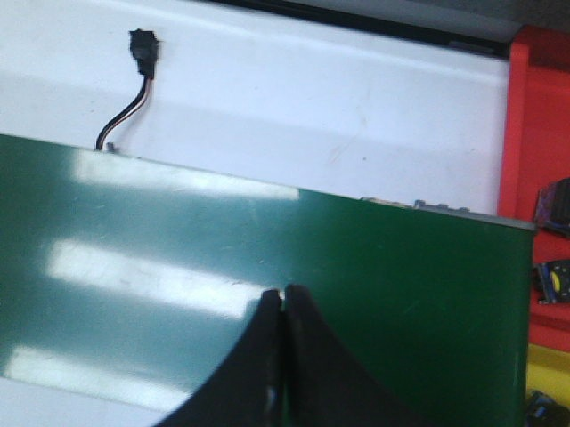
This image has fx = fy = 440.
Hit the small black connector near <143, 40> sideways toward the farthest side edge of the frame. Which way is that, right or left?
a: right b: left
a: right
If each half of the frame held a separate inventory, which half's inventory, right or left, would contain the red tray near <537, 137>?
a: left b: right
b: right
